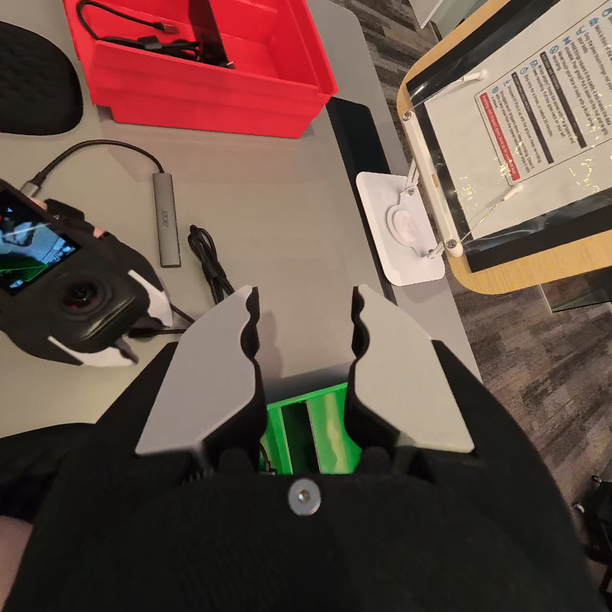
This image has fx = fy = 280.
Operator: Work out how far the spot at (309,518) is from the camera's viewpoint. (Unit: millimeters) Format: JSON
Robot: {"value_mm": 48}
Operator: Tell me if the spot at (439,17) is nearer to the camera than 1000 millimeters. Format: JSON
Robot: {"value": false}
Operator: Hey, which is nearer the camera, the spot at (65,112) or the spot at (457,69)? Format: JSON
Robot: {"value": "spot at (65,112)"}
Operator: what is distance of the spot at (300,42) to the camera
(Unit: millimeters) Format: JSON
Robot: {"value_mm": 416}
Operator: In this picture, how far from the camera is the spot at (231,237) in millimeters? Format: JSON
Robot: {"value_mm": 372}
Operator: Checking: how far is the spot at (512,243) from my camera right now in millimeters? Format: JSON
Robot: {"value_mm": 326}
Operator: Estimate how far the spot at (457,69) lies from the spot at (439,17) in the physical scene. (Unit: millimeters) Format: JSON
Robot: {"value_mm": 3540}
